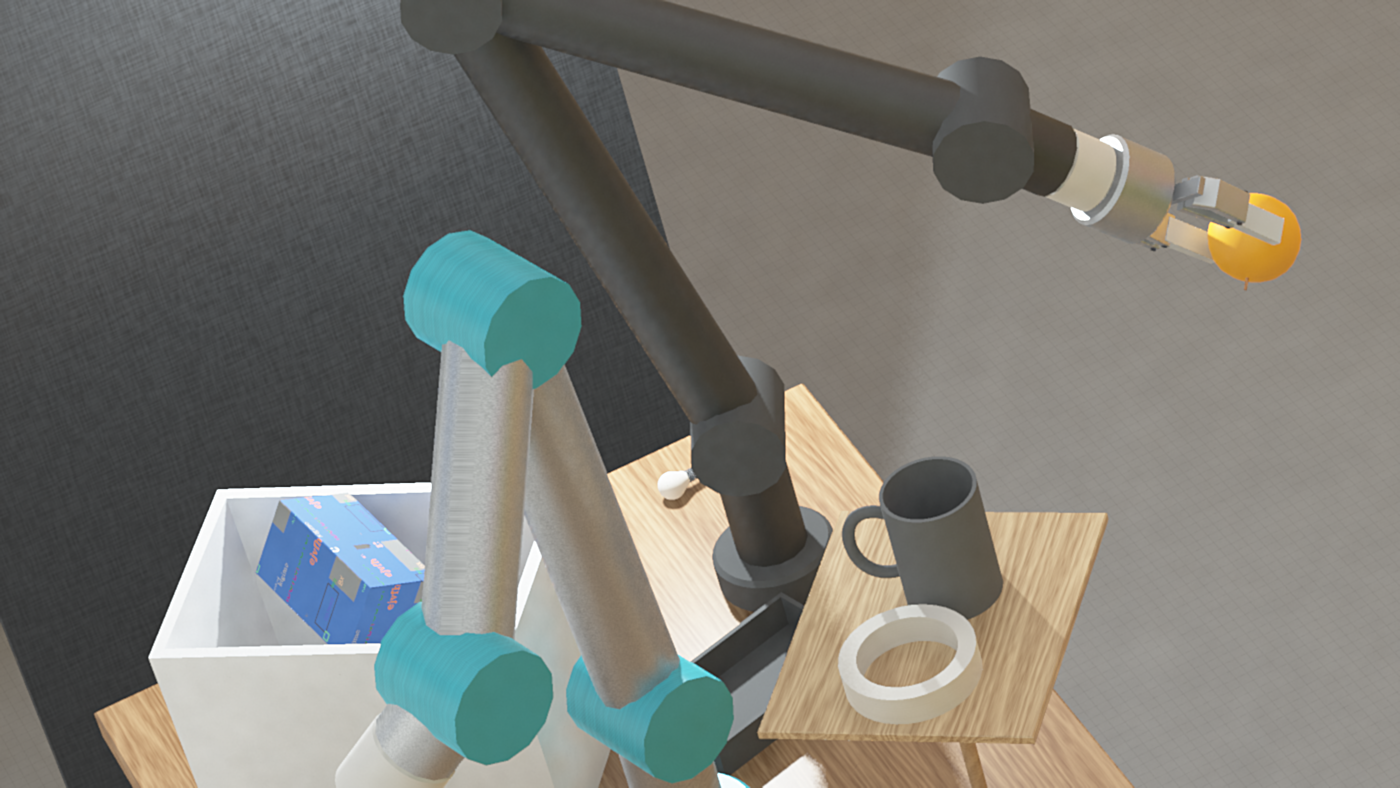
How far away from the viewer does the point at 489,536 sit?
14.405ft

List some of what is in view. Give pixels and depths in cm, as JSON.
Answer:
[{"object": "mug", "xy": [933, 536], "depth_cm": 444.8}, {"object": "bulb", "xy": [675, 483], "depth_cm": 514.6}]

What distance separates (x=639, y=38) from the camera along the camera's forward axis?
4.67 meters

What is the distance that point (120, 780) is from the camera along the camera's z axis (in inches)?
221.60

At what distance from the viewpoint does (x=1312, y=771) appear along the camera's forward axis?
232.24 inches

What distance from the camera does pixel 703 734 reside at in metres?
4.70

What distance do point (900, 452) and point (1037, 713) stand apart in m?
2.02

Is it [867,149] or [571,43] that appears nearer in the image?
[571,43]

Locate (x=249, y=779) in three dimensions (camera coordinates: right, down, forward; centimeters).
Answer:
(-35.8, 30.7, 486.9)

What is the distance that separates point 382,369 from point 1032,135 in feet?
3.26

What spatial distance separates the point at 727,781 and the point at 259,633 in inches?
17.14

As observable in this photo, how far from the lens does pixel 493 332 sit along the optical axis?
4.40 m

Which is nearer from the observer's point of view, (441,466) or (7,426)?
(441,466)

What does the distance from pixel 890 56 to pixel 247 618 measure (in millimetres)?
2160

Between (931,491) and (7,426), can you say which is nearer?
(931,491)

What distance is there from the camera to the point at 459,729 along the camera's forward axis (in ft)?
14.27

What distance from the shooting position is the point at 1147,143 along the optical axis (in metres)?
6.74

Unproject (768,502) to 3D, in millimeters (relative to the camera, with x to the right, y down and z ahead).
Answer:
(56, 88, 4970)
